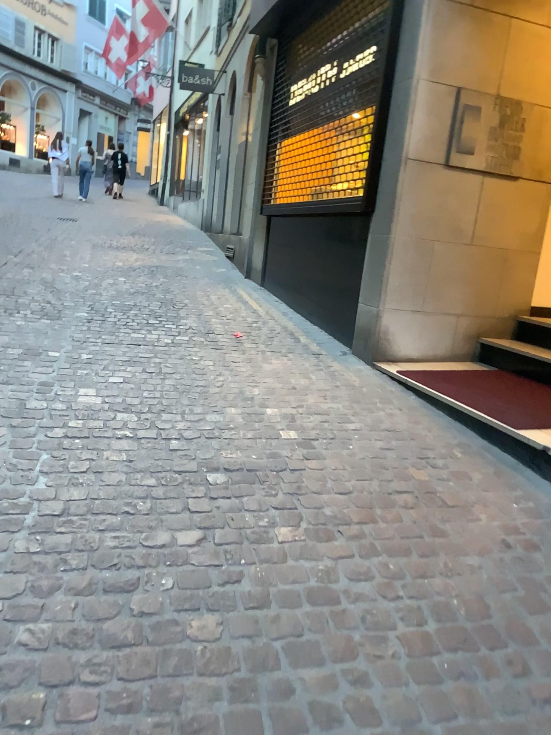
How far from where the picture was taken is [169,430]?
2.81 metres

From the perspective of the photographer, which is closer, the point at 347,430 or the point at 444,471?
the point at 444,471

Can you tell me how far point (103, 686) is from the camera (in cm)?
140

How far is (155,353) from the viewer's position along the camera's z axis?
397 cm

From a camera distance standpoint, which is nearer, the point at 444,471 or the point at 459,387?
the point at 444,471

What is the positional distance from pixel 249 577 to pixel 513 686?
0.76 metres

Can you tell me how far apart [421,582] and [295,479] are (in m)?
0.72

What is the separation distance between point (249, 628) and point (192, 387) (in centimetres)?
192

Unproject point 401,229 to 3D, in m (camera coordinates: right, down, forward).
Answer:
(0.89, -0.90, 4.23)

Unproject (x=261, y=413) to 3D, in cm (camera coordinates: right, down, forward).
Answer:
(-7, 28, 317)

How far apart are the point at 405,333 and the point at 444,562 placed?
253cm

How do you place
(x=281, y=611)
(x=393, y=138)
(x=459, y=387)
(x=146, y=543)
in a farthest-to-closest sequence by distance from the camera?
(x=393, y=138), (x=459, y=387), (x=146, y=543), (x=281, y=611)

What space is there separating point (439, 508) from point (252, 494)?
732 millimetres

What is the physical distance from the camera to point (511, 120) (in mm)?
4215

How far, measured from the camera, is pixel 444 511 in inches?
92.9

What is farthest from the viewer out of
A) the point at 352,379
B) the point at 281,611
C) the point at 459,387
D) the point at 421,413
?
the point at 352,379

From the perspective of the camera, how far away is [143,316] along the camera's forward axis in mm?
4895

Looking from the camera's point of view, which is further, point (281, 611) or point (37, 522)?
point (37, 522)

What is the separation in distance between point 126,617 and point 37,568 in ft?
1.13

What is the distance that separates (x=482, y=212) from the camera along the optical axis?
4.34 m

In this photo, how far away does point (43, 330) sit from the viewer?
164 inches

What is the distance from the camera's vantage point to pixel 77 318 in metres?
4.57

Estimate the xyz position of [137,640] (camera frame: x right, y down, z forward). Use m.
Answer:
(-0.35, 0.71, 1.55)
